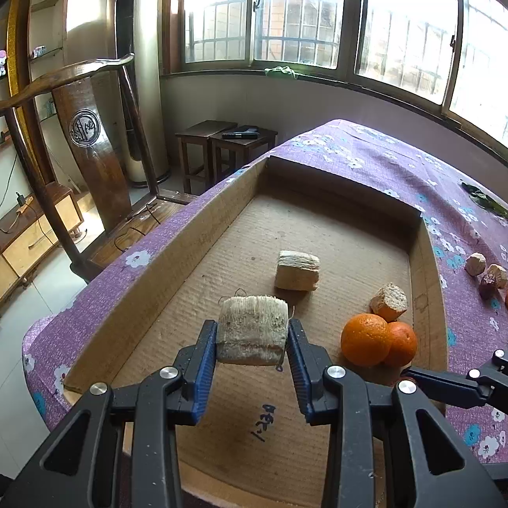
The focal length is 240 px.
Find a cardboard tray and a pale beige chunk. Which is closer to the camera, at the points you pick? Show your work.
Cardboard tray: at (369, 240), depth ≈ 23.6 cm
Pale beige chunk: at (252, 332), depth ≈ 10.1 cm
Comparison: 10.1 < 23.6
Closer: pale beige chunk
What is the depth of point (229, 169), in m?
1.420
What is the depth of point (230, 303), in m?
0.111
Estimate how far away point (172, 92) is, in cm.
142.2
